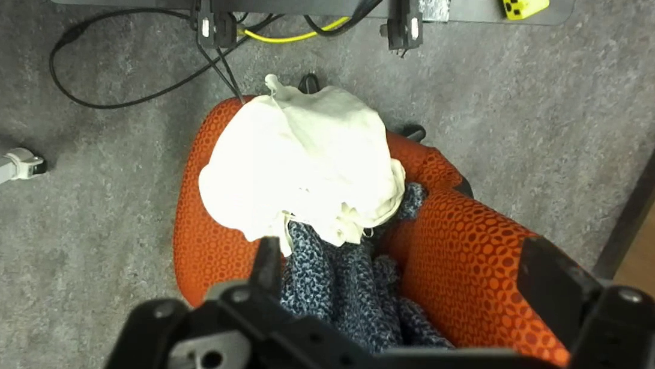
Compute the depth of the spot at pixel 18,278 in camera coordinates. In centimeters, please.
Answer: about 150.8 cm
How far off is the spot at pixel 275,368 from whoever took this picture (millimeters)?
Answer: about 94 mm
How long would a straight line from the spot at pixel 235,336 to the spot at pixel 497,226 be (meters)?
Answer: about 0.478 m
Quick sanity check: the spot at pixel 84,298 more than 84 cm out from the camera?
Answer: yes
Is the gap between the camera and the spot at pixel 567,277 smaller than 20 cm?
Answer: yes
